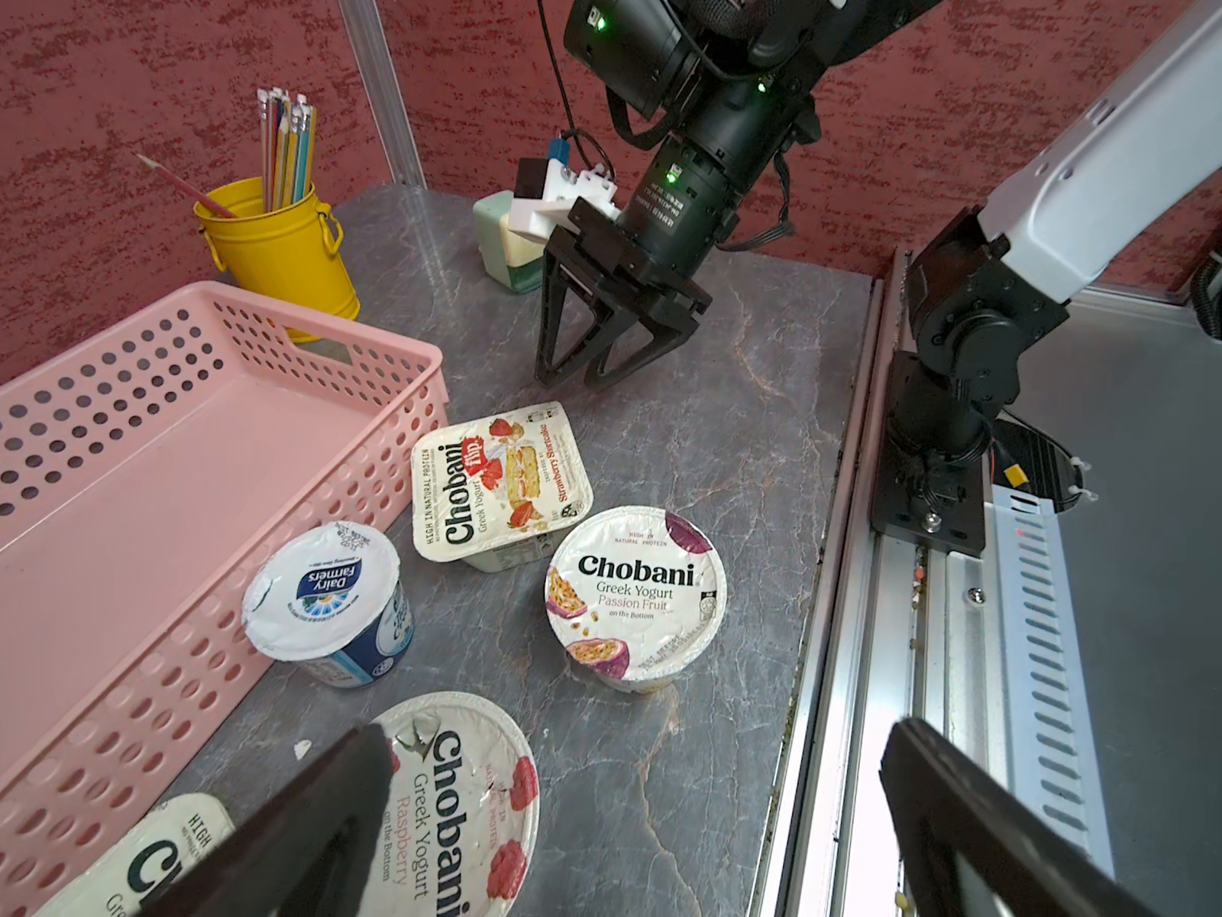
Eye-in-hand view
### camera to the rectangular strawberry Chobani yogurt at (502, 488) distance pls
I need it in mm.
Approx. 337 millimeters

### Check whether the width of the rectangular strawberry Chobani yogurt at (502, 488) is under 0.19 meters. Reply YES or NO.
YES

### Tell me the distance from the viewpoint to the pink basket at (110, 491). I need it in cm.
Approx. 38.4 centimeters

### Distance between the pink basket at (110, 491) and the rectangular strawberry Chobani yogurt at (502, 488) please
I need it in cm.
Approx. 31.0 centimeters

